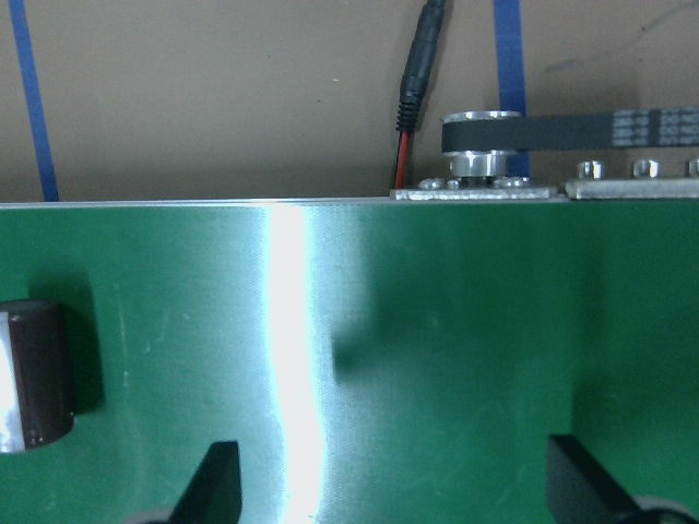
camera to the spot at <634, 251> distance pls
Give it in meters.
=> 0.140 meters
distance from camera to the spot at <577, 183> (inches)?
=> 5.5 inches
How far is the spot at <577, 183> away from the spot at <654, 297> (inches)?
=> 1.5 inches
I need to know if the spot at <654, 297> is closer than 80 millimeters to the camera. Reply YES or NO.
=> NO
